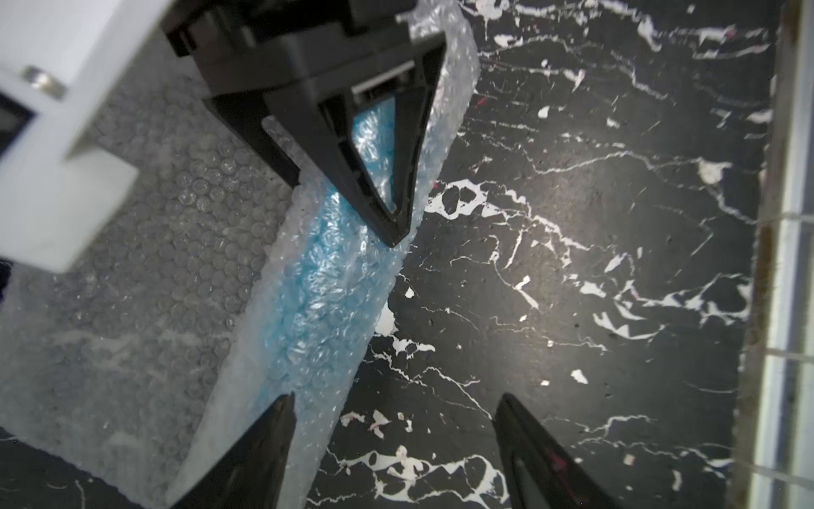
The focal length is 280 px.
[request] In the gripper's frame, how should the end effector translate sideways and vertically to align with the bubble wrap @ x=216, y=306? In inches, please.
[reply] Left: 4.7 in, then down: 1.1 in
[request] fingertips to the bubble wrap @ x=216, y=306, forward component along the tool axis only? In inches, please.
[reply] 3.5 in
